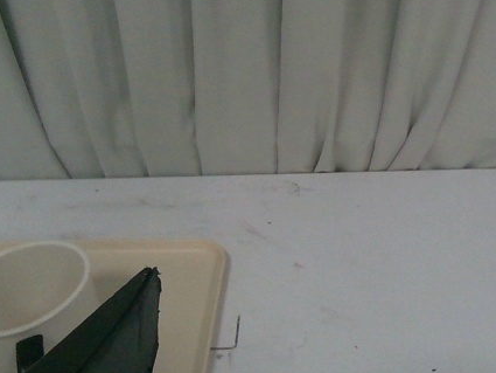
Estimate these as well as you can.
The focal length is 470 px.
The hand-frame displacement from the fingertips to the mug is 23 centimetres left, 22 centimetres down and 21 centimetres forward.
